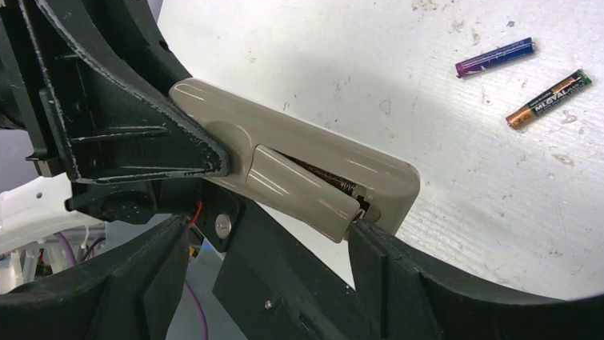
| hand lateral shift for the purple-blue battery seen at [518, 50] | 15.2cm to the right |
| the purple-blue battery seen at [518, 50] forward separation from the gripper tips along the tool axis | 11.4cm |
